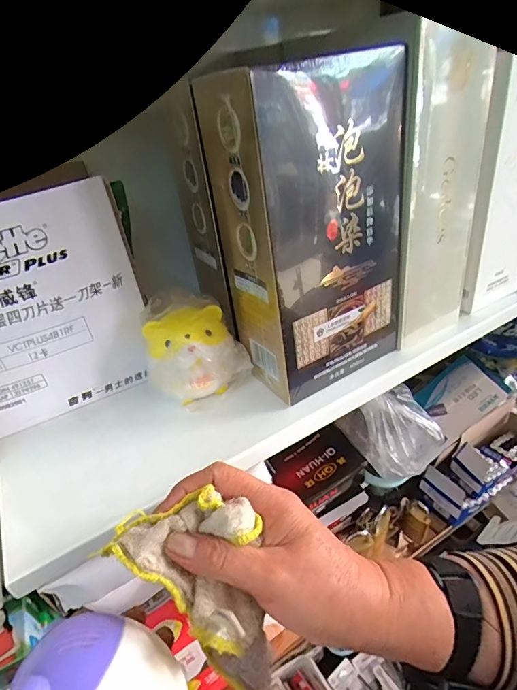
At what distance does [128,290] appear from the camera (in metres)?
0.374

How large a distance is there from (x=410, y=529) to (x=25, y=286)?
0.632 metres

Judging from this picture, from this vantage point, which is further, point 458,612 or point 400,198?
point 400,198

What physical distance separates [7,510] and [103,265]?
0.245 metres

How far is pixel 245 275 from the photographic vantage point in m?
0.345

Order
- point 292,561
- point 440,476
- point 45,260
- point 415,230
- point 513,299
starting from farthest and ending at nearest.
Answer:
point 440,476
point 513,299
point 415,230
point 45,260
point 292,561

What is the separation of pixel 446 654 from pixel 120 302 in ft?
1.116

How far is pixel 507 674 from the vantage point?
24.1cm

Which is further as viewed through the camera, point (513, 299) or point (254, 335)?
point (513, 299)

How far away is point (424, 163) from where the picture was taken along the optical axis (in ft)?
1.167

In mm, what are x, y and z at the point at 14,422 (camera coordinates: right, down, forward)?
(-222, 71, 381)

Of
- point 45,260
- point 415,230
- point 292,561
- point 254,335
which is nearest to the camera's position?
point 292,561

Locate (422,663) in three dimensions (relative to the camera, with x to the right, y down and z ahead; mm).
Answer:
(92, 179, 237)

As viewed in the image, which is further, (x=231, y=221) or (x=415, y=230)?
(x=415, y=230)

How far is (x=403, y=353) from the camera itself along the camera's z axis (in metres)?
0.416

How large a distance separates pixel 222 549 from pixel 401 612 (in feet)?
0.347

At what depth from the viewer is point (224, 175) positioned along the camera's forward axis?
31.0 cm

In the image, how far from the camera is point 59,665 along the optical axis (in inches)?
7.81

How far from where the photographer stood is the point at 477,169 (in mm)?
367

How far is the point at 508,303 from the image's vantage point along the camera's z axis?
1.576ft

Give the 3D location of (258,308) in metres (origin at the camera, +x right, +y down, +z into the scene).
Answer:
(0.000, -0.030, 0.347)

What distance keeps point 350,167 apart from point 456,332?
24.3 cm

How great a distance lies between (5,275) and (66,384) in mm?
115
